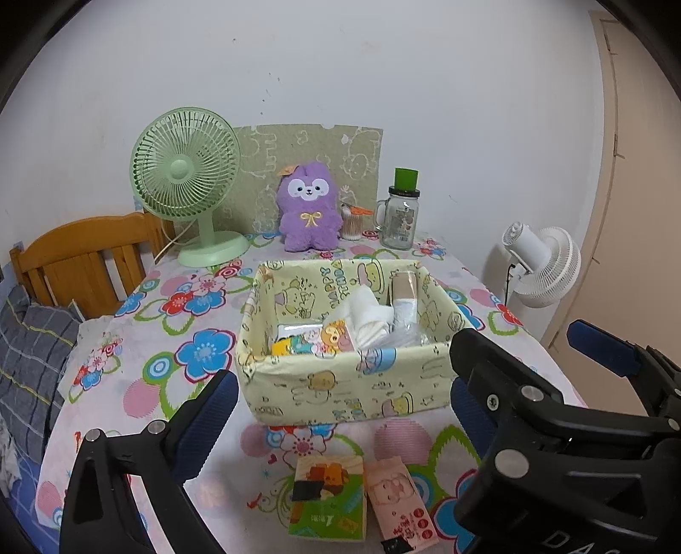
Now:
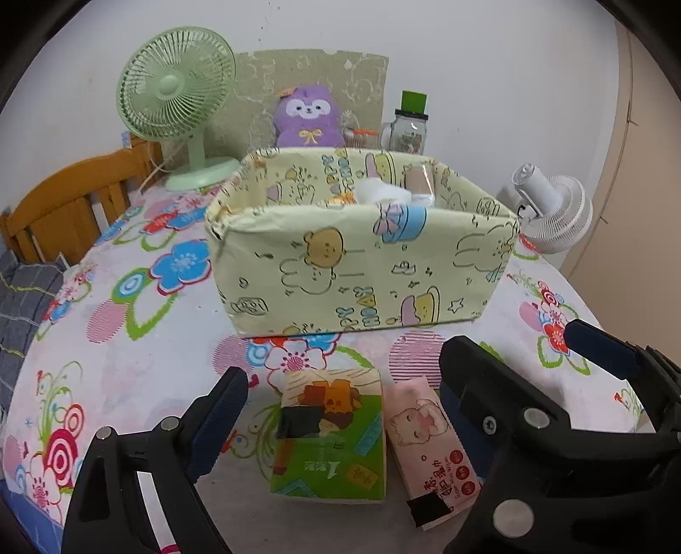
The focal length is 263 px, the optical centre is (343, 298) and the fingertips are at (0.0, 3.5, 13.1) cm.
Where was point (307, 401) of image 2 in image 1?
[312, 477]
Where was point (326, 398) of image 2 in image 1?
[325, 475]
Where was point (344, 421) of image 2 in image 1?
[337, 490]
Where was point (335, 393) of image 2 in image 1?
[331, 472]
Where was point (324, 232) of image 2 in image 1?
[321, 373]
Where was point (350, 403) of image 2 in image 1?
[341, 479]
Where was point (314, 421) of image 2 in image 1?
[317, 490]
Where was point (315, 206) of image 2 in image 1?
[315, 346]
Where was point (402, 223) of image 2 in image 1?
[377, 362]
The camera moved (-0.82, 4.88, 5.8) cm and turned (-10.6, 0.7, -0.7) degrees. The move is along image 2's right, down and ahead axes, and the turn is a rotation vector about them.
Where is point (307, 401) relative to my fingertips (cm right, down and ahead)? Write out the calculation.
Match in image 1: (312, 477)
Lens distortion: too large to triangulate
Depth by eye ≈ 12.6 cm
Right of the camera ≈ -1.8 cm
Down from the camera ≈ 5.3 cm
Offset = (right, down, depth) − fingertips = (-1.8, 5.3, 12.6) − (0.0, 3.5, 13.1) = (-1.8, 1.8, -0.5) cm
Would the fingertips close on that exact spot? maybe
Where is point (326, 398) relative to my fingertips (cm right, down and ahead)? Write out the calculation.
Match in image 1: (325, 475)
Lens distortion: too large to triangulate
Depth by eye ≈ 12.6 cm
Right of the camera ≈ -0.8 cm
Down from the camera ≈ 5.1 cm
Offset = (right, down, depth) − fingertips = (-0.8, 5.1, 12.6) − (0.0, 3.5, 13.1) = (-0.8, 1.6, -0.5) cm
Would the fingertips close on that exact spot? maybe
